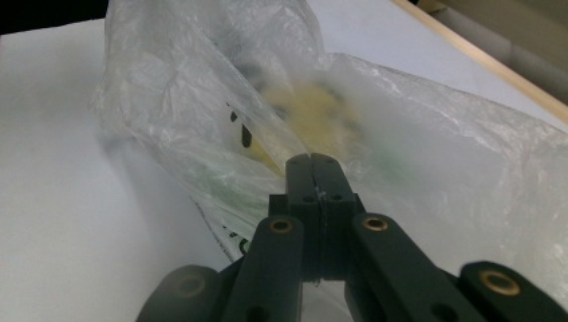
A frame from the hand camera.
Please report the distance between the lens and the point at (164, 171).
9.6 in.
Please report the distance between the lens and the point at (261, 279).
2.1 in.
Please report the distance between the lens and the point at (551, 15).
48.7 in.
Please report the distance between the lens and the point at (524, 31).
52.0 in.
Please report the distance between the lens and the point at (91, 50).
13.2 in.
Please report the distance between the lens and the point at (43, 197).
8.8 in.
